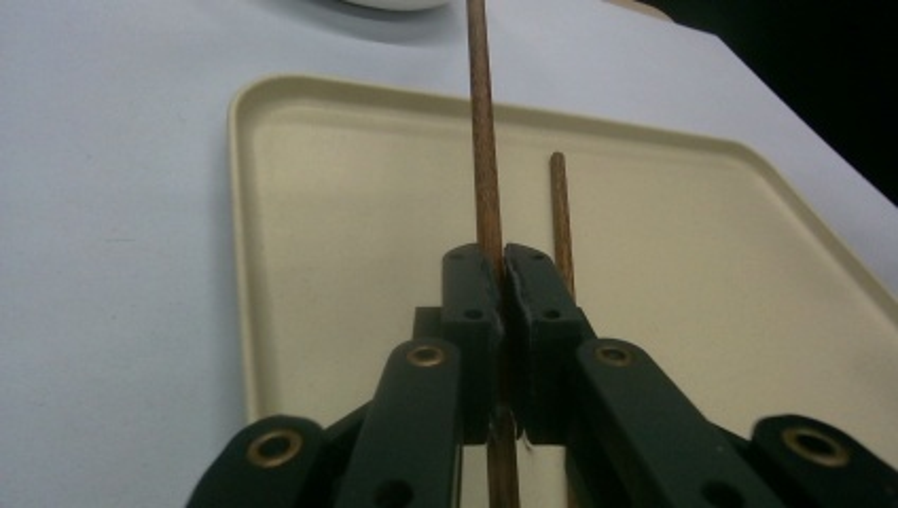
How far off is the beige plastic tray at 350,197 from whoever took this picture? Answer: 18.5 cm
